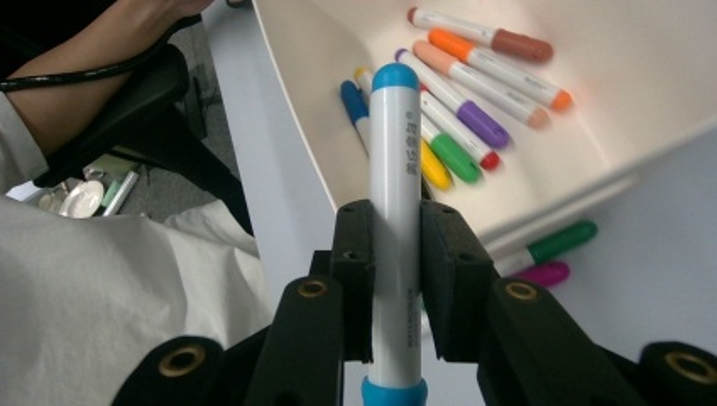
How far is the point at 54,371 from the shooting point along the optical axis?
0.329m

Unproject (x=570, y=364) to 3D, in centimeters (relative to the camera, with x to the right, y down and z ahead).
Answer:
(2.9, 2.2, 5.0)

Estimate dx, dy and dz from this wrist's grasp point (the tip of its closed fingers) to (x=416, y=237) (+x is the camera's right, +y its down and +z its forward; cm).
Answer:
(0.7, 0.3, -1.6)

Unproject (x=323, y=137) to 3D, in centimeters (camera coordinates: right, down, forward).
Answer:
(-2.0, -3.7, 21.1)

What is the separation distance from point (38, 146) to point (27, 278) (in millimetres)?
169

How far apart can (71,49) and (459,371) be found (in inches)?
19.77

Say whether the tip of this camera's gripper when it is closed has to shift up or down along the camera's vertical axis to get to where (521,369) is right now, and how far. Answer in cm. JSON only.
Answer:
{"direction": "down", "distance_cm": 1.8}

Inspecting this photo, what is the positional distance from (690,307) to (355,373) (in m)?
0.231

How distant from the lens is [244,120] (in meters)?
0.406

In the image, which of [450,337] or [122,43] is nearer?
[450,337]

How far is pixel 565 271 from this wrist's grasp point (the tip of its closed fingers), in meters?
0.194

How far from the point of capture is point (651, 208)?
9.77 inches

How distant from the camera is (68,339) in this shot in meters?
0.344

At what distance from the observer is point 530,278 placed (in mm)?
254

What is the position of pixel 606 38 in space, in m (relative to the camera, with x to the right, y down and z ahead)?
(0.164, -0.109, 0.241)

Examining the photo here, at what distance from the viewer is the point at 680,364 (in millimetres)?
53

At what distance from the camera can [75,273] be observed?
364 millimetres

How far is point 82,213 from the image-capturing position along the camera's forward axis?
4.769ft

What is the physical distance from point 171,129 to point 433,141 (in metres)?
0.391

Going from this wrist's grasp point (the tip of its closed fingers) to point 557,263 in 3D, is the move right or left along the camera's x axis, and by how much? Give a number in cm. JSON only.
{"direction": "right", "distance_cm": 12.8}

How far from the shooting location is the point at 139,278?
1.286ft

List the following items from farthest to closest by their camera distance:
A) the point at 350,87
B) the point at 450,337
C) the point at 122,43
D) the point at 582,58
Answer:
the point at 122,43 → the point at 350,87 → the point at 582,58 → the point at 450,337

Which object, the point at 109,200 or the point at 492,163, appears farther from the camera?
the point at 109,200

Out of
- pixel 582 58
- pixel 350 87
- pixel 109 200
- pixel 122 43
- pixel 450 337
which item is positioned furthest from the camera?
pixel 109 200

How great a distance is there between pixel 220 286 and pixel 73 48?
308 mm

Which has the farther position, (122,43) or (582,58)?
(122,43)
